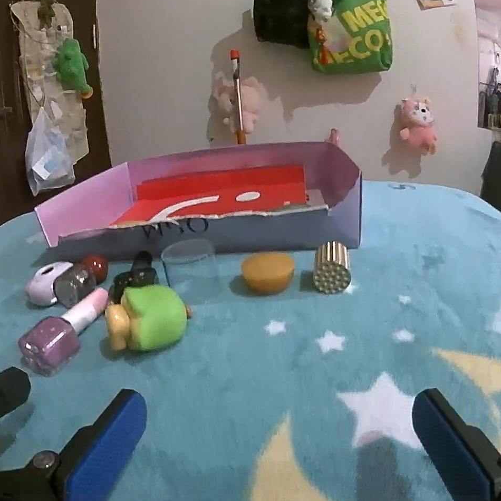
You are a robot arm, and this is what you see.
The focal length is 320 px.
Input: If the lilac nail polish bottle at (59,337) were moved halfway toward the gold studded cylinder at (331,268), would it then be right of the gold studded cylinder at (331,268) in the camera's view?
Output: No
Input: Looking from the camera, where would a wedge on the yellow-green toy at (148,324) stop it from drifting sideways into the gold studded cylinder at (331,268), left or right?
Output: Right
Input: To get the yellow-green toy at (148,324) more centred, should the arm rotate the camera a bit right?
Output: No
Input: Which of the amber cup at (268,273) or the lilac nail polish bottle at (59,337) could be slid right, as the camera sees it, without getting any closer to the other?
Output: The amber cup
